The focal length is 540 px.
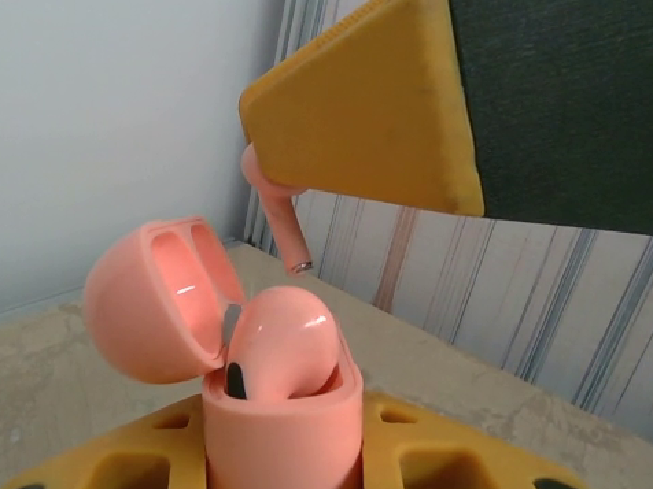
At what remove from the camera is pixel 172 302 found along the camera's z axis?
0.06 meters

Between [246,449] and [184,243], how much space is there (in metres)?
0.03

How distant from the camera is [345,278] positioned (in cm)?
88.2

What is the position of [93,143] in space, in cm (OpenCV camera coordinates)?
(-30.5, -13.3, 67.1)

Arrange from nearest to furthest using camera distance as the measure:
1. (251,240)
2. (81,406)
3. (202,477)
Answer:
(202,477) < (81,406) < (251,240)

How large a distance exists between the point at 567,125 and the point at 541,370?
734 millimetres

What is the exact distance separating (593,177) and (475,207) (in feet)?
0.06

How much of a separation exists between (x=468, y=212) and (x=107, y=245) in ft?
2.49

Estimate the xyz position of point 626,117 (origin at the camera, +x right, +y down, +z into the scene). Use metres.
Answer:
(0.045, -0.019, 0.083)

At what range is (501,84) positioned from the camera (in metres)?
0.08

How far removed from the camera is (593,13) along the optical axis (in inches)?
3.08

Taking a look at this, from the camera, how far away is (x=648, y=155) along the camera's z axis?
0.09 metres

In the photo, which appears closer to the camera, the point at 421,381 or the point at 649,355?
the point at 421,381

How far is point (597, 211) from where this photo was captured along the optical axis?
3.44 inches

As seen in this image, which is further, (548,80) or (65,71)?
(65,71)

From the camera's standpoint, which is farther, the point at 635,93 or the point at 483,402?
the point at 483,402

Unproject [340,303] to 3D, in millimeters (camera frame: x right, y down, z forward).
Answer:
(19, 83, 768)

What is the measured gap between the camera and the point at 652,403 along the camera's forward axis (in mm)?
686

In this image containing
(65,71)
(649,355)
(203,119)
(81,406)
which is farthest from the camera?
(203,119)

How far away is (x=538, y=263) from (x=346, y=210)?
28.9 centimetres

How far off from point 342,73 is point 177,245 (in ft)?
0.12

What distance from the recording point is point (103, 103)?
0.66 m

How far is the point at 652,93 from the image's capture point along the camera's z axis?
82 millimetres
